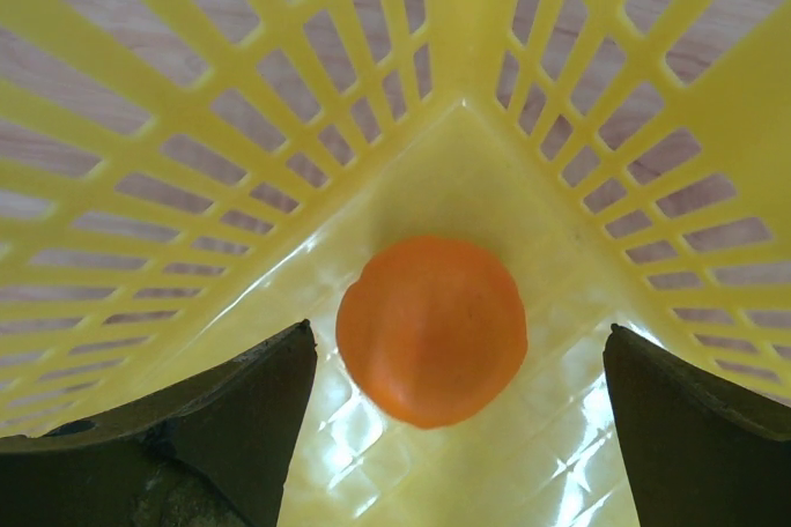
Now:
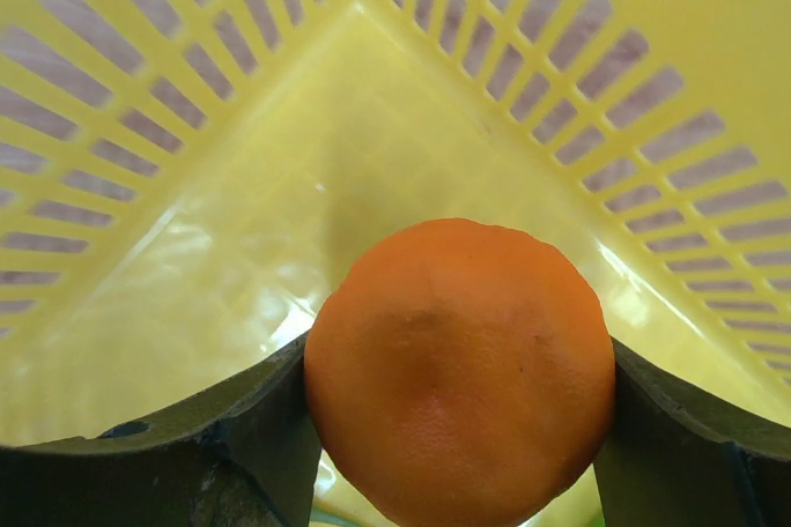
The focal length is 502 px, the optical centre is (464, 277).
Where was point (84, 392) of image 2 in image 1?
hidden
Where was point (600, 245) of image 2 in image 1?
hidden
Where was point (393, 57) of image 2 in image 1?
[490, 152]
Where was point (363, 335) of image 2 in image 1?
moved
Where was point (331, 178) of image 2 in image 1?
hidden
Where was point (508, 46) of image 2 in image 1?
[611, 177]
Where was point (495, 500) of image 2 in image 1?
moved
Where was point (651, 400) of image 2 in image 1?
on the gripper
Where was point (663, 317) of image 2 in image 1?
hidden
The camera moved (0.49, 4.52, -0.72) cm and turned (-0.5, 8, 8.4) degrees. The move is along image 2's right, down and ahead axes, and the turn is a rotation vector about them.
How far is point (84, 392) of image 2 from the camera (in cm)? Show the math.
Same point in image 1: hidden, so can't triangulate
Depth by eye ~ 21.6 cm
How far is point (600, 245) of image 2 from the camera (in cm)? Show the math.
Same point in image 1: hidden, so can't triangulate
Depth by eye ~ 24.9 cm
